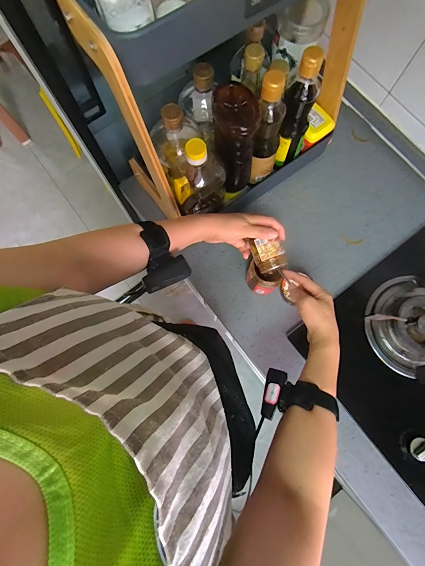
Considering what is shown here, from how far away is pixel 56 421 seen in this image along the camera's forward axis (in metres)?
0.18

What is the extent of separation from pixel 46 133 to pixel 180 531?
1731 millimetres

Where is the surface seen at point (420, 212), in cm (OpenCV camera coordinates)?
(46.7, -15.7, 66.2)

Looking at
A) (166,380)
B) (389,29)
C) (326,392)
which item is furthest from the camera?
(389,29)

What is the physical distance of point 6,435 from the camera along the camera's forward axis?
156 mm

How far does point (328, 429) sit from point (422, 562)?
16.17 inches

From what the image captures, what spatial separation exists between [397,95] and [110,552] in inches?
33.48

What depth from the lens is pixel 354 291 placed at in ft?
2.03

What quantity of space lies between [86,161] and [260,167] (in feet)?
3.77

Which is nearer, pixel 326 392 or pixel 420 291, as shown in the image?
pixel 326 392

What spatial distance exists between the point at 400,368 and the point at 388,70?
1.992 feet

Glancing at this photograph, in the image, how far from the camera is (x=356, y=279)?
630mm

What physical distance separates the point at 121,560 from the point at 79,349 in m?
0.13

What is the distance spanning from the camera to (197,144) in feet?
1.44

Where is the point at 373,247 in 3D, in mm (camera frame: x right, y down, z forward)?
(353, -79, 648)

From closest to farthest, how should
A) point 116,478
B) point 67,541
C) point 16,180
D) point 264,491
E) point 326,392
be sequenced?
point 67,541 < point 116,478 < point 264,491 < point 326,392 < point 16,180

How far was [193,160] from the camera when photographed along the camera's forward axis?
1.489ft

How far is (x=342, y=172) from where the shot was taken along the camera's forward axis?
2.260ft

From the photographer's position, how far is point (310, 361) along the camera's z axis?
1.406 feet

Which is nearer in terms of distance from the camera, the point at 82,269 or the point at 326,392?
the point at 82,269

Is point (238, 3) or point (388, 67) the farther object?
point (388, 67)

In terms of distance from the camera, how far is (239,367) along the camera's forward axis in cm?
126.2

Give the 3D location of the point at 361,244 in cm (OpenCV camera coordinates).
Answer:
(32.8, -8.5, 65.2)
